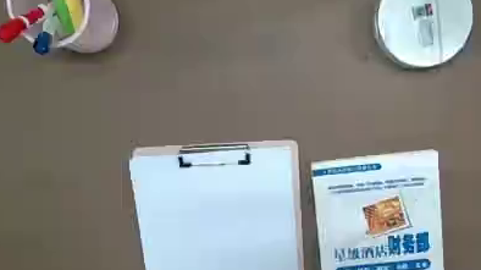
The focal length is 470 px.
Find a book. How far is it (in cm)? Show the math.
Location: (379, 237)
Opposite edges: (319, 245), (441, 234)
Size in the image = sqrt((441 - 319)^2 + (245 - 234)^2) = 122 px
Physical size ≈ 16.8 cm
Distance from the camera = focal length * physical size / size in the image = 470 * 16.8 / 122 = 64.7 cm
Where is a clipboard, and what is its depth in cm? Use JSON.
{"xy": [221, 247], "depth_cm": 65.8}
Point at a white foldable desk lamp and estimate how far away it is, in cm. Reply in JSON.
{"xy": [426, 14], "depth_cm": 58.1}
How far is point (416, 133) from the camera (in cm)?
63.6
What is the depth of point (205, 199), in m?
0.643
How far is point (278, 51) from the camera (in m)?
0.613
